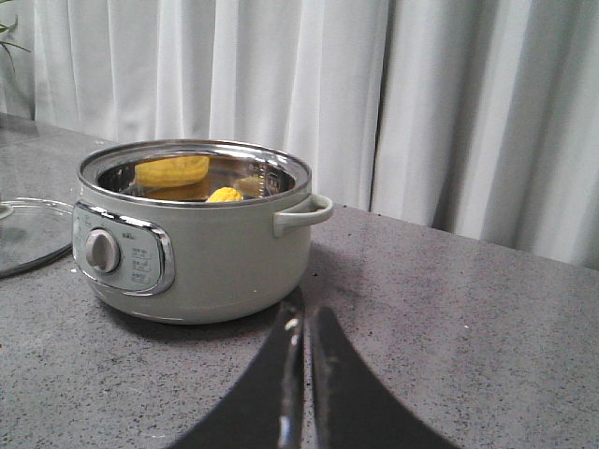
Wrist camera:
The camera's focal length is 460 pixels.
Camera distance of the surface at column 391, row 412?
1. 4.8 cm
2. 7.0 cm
2
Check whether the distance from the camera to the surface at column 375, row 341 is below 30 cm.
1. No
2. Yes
1
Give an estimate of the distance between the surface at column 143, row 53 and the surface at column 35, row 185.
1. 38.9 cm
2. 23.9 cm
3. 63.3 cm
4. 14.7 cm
1
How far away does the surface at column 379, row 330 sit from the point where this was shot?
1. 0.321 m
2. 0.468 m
2
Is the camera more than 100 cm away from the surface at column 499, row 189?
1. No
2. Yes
1
